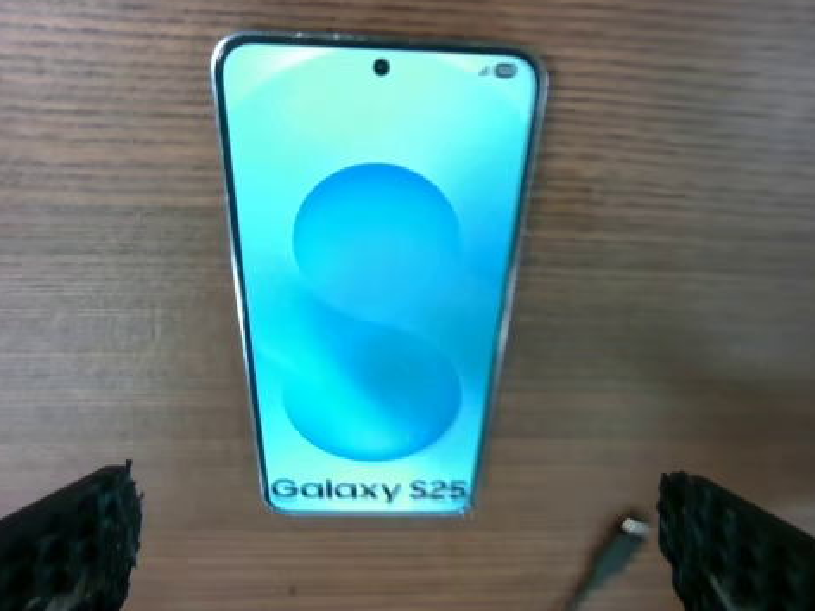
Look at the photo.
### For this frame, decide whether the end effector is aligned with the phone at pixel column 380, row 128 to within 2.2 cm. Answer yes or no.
no

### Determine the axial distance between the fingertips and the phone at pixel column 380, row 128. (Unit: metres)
0.058 m

